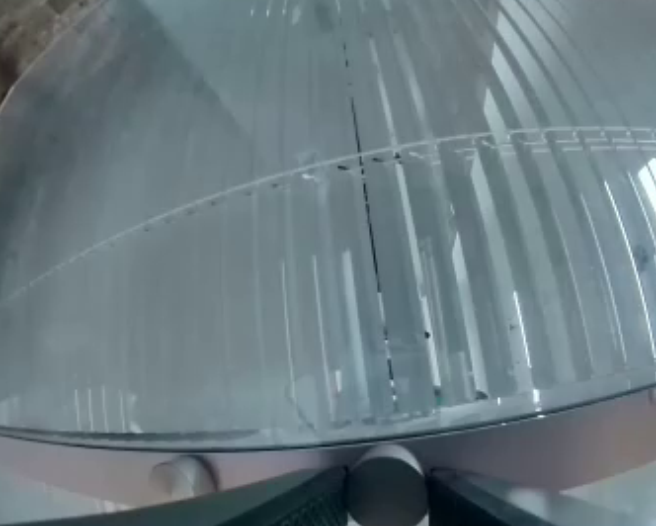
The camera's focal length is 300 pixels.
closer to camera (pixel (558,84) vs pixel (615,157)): pixel (615,157)
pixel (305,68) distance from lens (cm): 23.8
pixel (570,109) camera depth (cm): 16.0
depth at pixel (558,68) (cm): 17.4
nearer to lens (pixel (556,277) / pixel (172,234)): pixel (556,277)
